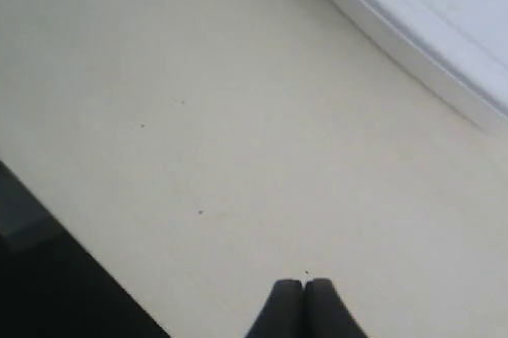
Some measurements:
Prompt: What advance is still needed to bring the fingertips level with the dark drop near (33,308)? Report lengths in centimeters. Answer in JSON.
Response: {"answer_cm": 17.7}

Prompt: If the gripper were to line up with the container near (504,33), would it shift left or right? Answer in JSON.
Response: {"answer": "right"}

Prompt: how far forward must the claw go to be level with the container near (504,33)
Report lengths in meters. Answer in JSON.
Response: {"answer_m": 0.128}

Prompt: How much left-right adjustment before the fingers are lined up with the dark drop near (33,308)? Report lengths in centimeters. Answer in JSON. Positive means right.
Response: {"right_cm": -16.8}

